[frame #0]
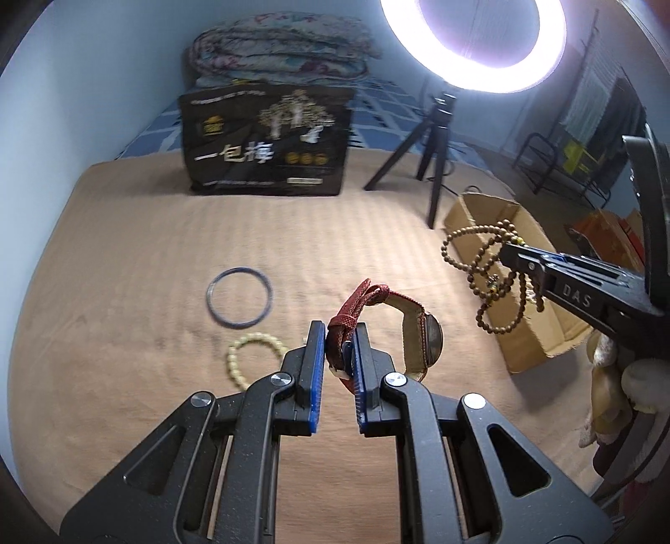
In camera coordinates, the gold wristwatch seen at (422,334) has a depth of 0.135 m.
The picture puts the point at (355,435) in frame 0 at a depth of 0.188 m.
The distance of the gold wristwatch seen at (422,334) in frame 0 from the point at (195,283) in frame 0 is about 0.234 m.
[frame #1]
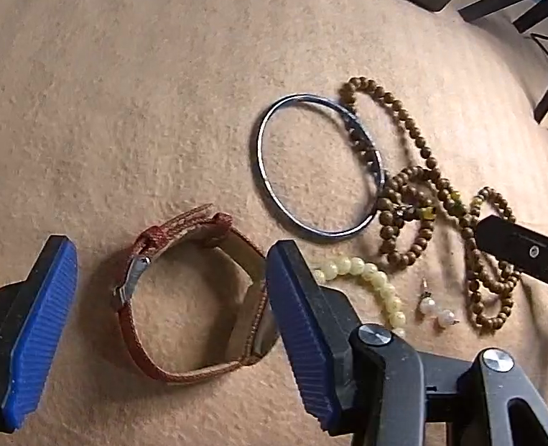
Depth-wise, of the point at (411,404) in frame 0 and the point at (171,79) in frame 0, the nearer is the point at (411,404) in frame 0.
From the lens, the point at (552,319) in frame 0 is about 0.291 m away.
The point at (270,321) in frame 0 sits 0.245 m from the camera.
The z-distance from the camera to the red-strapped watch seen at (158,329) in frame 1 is 0.149 m.
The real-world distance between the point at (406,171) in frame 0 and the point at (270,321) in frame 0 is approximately 0.386 m.
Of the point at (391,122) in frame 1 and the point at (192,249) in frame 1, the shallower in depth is the point at (192,249) in frame 1.
